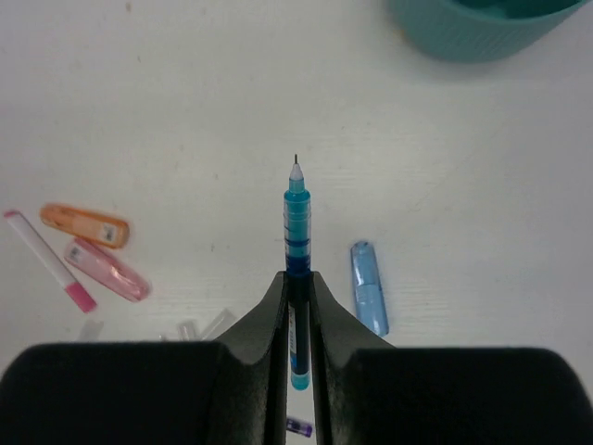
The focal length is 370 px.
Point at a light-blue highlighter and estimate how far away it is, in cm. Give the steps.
Position in the image: (370, 300)
Opposite edges: (354, 291), (381, 287)
Size in the image = √((381 - 354)² + (291 - 287)²) = 27 px
Physical size ≈ 2.3 cm
Depth = focal length · physical size / size in the image = 370 · 2.3 / 27 = 31.5 cm
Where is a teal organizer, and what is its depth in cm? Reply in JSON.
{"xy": [482, 32], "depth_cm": 23.6}
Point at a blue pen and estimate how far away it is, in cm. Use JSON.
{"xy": [296, 218], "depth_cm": 12.2}
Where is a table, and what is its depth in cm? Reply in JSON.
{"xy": [185, 102], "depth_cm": 33.0}
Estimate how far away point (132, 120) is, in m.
0.335
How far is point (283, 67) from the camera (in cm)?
32.2
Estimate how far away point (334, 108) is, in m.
0.321
